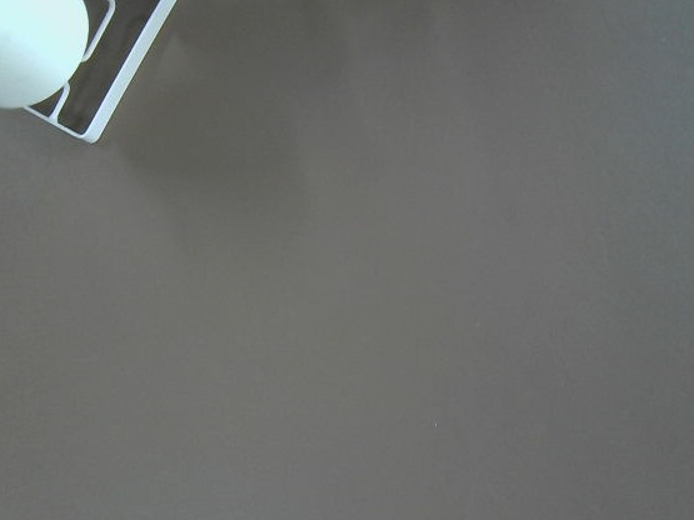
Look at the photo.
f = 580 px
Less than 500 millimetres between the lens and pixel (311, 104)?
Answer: Yep
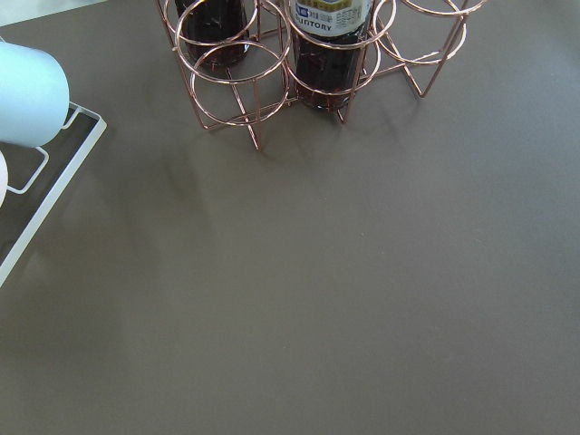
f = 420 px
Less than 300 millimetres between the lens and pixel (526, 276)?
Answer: Nope
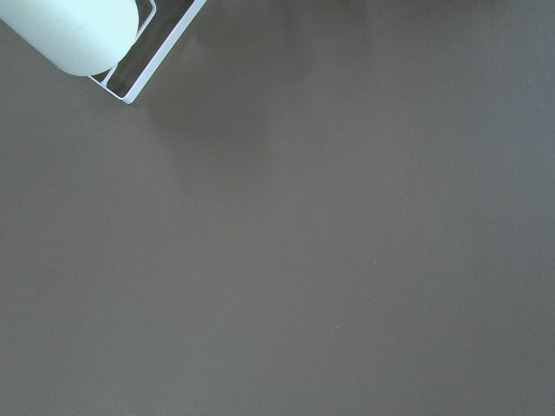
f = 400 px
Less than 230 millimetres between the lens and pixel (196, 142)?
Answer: Nope
